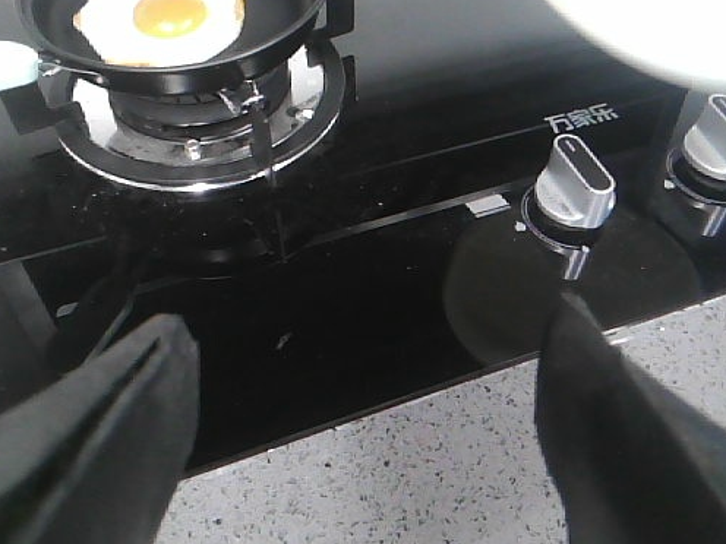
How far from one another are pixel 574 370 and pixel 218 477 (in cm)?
22.7

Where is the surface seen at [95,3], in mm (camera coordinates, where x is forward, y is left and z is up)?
(384, 145, 145)

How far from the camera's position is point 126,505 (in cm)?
9.3

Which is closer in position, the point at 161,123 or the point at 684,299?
the point at 684,299

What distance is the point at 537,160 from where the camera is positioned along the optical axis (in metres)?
0.408

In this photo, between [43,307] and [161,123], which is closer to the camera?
[43,307]

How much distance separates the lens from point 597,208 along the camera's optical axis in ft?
1.149

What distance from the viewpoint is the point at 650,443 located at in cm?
8.5

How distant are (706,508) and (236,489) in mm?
249

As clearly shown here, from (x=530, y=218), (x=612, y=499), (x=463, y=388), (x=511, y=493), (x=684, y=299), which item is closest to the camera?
(x=612, y=499)

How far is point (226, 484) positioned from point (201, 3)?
0.805ft

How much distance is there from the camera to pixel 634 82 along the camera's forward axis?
0.447 meters

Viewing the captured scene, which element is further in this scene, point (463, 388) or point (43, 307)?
point (43, 307)

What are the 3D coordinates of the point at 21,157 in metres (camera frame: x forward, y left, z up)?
(0.414, 0.195, 0.066)

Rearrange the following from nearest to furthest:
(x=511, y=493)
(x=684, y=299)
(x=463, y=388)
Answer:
(x=511, y=493) < (x=463, y=388) < (x=684, y=299)

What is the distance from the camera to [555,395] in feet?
0.370

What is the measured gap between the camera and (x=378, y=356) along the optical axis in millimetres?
333

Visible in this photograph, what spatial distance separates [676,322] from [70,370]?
28.1 centimetres

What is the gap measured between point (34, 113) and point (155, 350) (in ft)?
1.139

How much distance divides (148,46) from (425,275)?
18.5 centimetres

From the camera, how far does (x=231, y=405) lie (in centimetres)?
32.0

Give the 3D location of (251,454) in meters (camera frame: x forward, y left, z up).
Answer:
(0.306, 0.046, -0.074)

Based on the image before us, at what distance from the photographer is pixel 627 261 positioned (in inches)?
14.33
